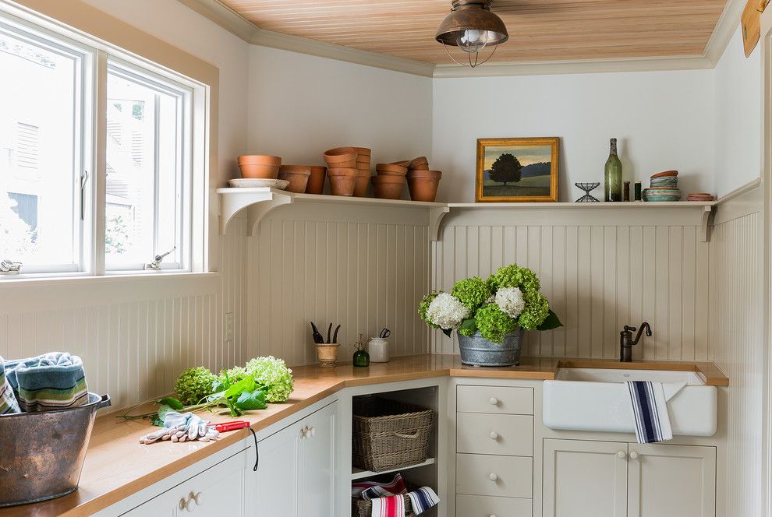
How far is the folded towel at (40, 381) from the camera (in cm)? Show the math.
Edge pixels: (6, 381), (87, 381)
Real span ≈ 16.4 cm
Span in the image = 87 - 6 = 81 px
Focal length ≈ 750 px
Depth = focal length * real span / span in the image = 750 * 16.4 / 81 = 151.9 cm
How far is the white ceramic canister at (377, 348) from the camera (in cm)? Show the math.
Edge pixels: (378, 337), (378, 362)
Real span ≈ 12.2 cm
Span in the image = 362 - 337 = 25 px
Depth = focal length * real span / span in the image = 750 * 12.2 / 25 = 366.0 cm
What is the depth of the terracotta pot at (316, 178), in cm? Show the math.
Edge pixels: (319, 165), (314, 194)
Real span ≈ 13.2 cm
Span in the image = sqrt((319 - 314)^2 + (194 - 165)^2) = 29 px
Depth = focal length * real span / span in the image = 750 * 13.2 / 29 = 341.4 cm
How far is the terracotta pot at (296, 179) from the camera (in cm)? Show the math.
Edge pixels: (278, 176), (310, 176)
Real span ≈ 13.6 cm
Span in the image = 310 - 278 = 32 px
Depth = focal length * real span / span in the image = 750 * 13.6 / 32 = 318.8 cm
